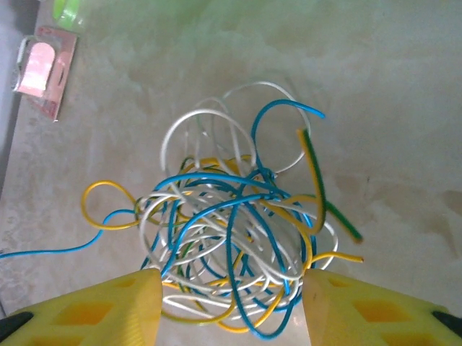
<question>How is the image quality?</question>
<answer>Somewhat soft and grainy</answer>
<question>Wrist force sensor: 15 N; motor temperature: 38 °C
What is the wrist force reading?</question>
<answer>The wrist force sensor reads 15 N.</answer>
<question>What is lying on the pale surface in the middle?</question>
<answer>A tangle of coloured wires</answer>
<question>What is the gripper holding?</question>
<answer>The gripper isn't holding anything; its jaws are open.</answer>
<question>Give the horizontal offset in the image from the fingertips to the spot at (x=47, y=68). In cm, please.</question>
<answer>20.2 centimeters left</answer>
